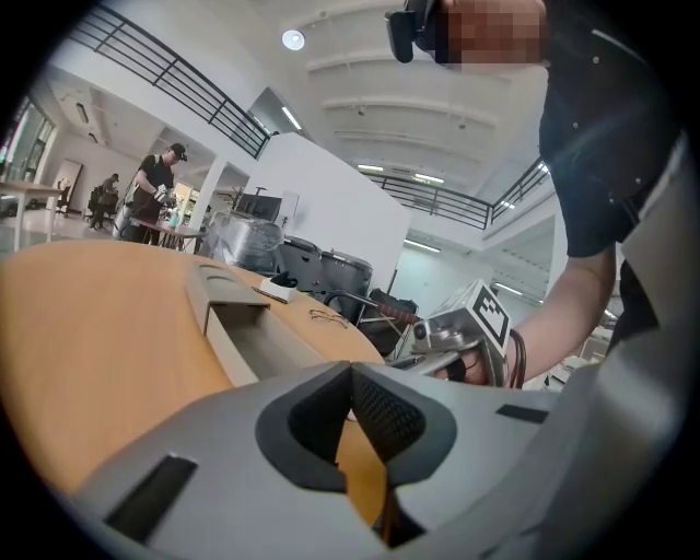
### How far back from the lens is pixel (287, 212)? Roughly is fine.
approximately 3.0 metres

### Nearer to camera: pixel (219, 197), or pixel (436, 327)?
pixel (436, 327)

### distance from camera to pixel (487, 259)? Roughly is fine.
approximately 4.7 metres

### Is pixel (268, 318) further back in the scene than pixel (488, 237)? Return a boolean.
false

### What's the depth to pixel (220, 255)? Roughly is fine.
approximately 1.3 metres

### what's the real distance pixel (487, 259) to pixel (219, 197)
Roughly is fine.
approximately 10.7 metres

